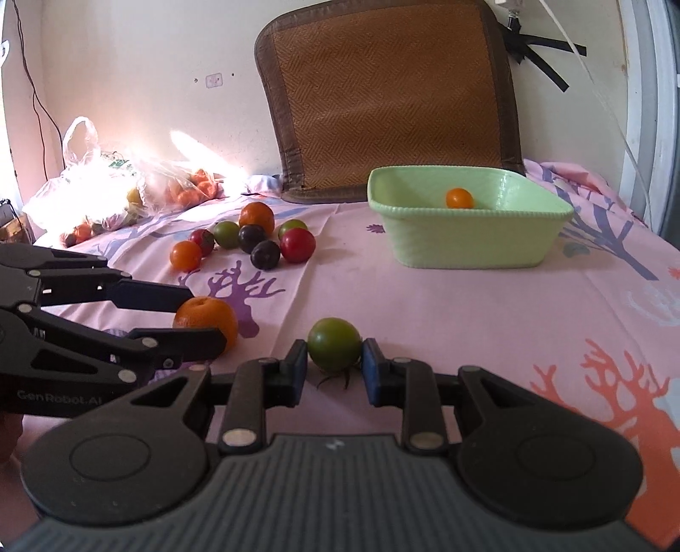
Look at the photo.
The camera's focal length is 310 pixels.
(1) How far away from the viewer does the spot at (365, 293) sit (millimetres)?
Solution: 224
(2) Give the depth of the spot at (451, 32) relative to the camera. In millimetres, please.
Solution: 343
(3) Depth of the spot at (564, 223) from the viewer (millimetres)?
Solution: 193
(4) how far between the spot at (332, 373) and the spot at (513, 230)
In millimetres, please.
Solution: 162
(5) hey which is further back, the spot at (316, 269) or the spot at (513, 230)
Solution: spot at (316, 269)
